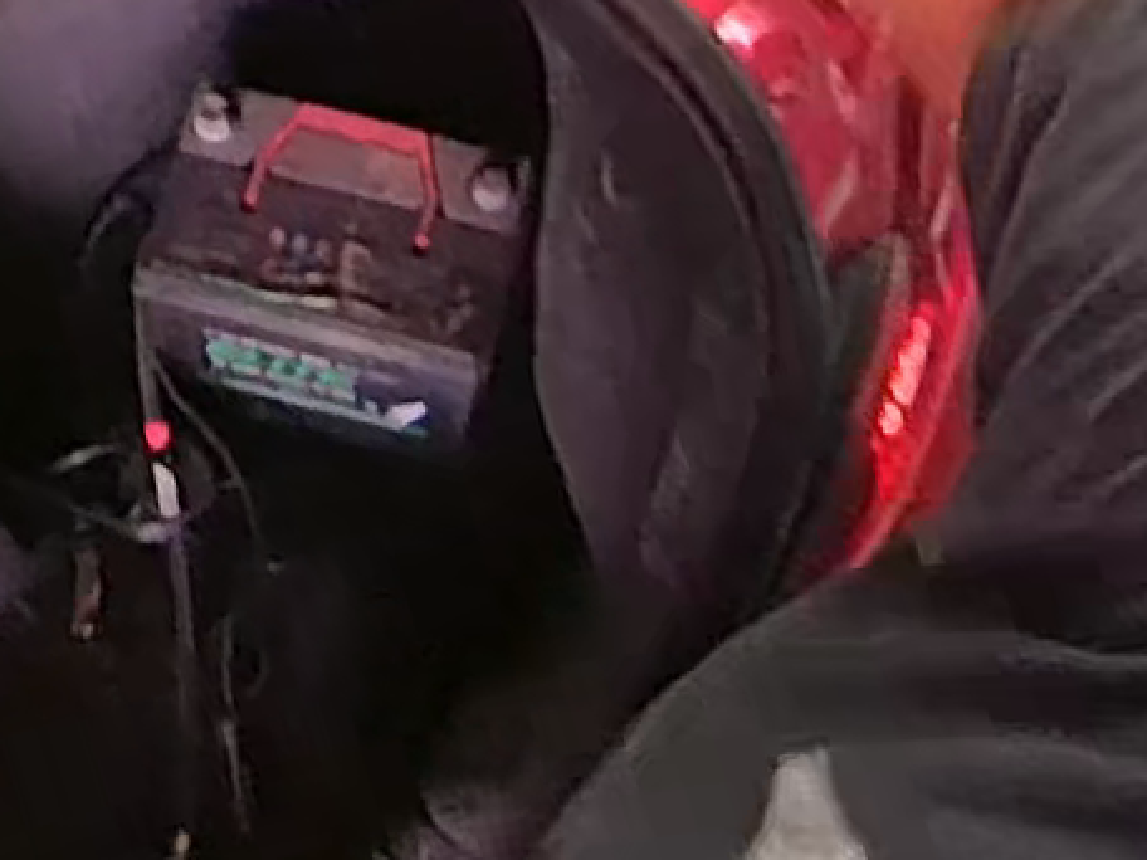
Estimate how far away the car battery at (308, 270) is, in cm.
96.2
